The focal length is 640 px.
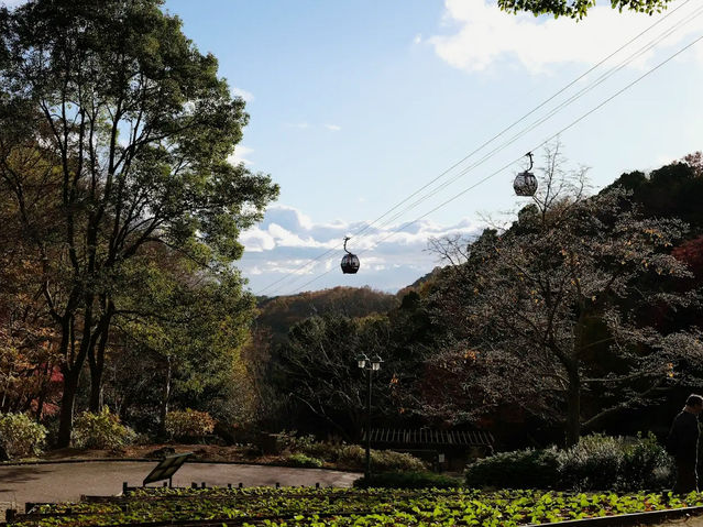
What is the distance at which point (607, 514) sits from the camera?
749 centimetres

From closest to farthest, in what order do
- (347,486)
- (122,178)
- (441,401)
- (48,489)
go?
(48,489) → (347,486) → (122,178) → (441,401)

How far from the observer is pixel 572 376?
15262 mm

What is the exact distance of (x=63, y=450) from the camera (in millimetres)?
19711

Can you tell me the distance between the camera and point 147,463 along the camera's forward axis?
18.7 metres

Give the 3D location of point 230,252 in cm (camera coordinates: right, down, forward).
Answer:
(-433, -39, 2289)

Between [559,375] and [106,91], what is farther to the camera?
[106,91]

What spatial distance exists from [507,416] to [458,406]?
2392mm

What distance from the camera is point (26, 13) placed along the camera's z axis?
64.8 ft

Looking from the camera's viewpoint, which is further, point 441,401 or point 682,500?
point 441,401

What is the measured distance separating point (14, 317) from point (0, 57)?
10013 mm

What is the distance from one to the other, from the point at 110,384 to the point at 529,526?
32574mm

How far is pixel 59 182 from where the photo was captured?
23.4 meters

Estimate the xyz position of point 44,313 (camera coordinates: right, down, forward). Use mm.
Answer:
(-11947, 1928, 24865)

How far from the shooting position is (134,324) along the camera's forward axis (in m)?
22.6

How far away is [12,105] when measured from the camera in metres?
19.4

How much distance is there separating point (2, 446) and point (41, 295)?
9.44 metres

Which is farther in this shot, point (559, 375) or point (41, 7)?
point (41, 7)

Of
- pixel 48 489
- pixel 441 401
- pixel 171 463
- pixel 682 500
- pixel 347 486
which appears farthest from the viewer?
pixel 441 401

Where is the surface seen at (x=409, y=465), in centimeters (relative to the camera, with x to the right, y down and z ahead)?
(204, 707, 2231)

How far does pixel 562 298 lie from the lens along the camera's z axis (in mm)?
16005

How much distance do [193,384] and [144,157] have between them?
324 inches

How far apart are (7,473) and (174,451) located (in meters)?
5.72
